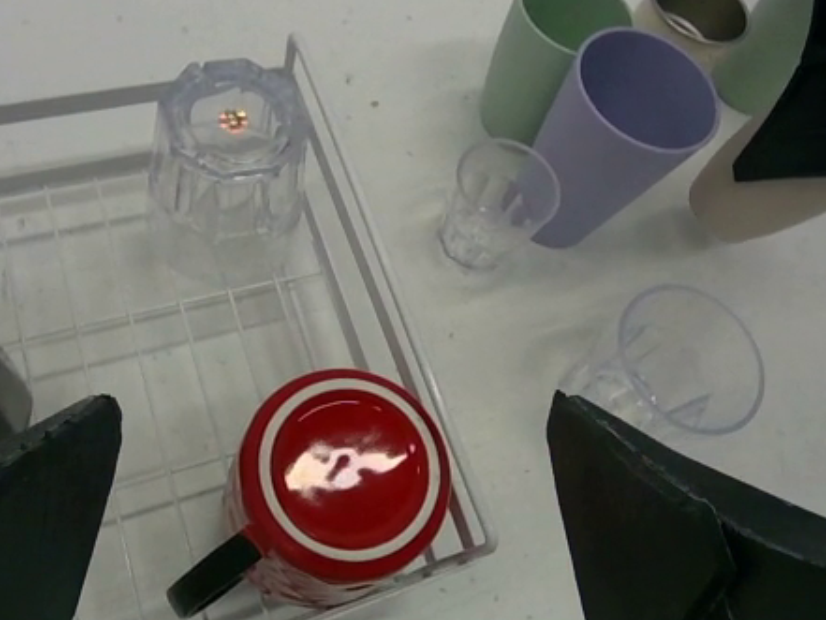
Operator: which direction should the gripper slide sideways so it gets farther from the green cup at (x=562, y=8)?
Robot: left
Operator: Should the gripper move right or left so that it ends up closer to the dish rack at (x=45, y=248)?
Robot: left
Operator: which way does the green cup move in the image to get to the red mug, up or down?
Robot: down
